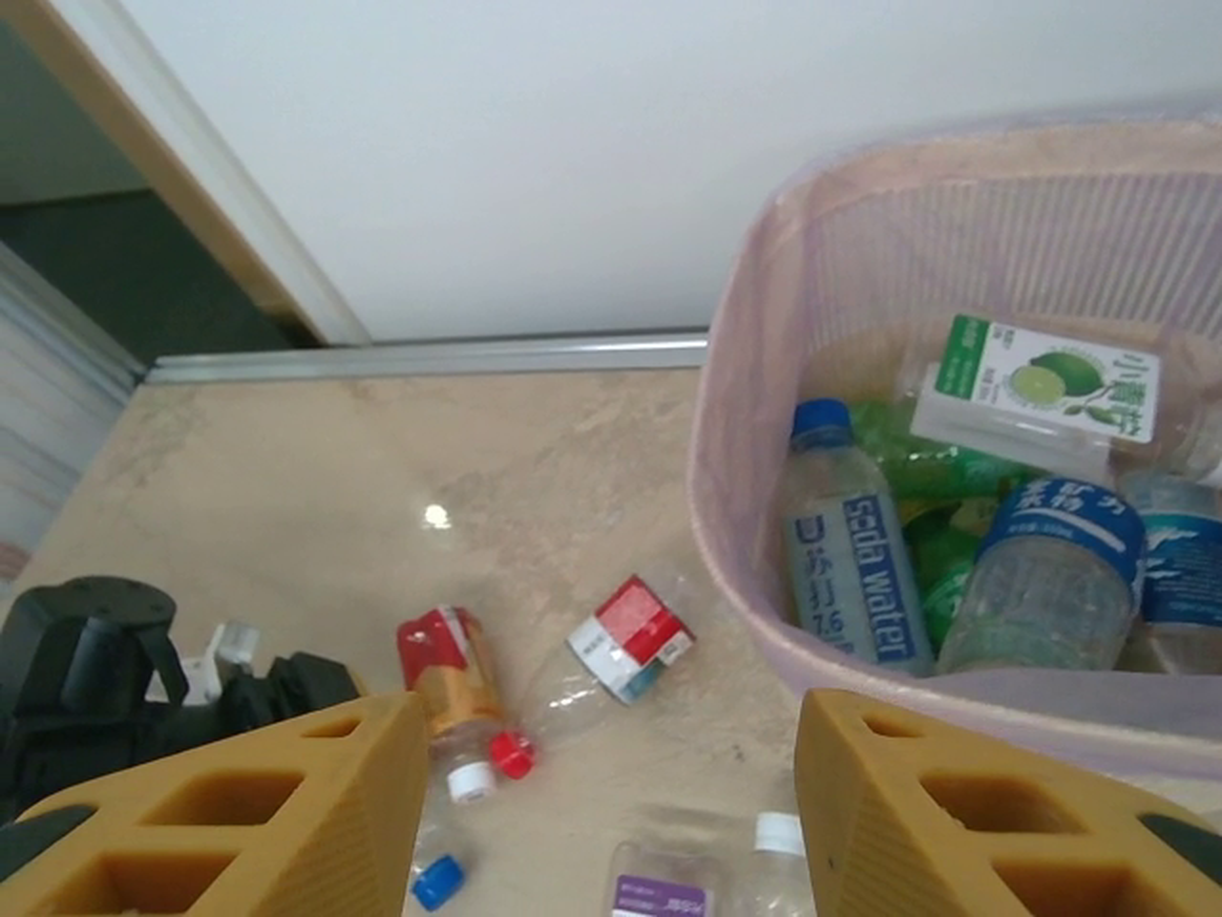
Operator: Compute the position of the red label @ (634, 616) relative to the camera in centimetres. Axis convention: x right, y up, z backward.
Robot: 1.9, -10.6, -49.4
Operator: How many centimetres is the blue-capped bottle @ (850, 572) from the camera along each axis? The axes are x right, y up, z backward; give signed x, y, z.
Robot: 11.0, -5.3, -33.7
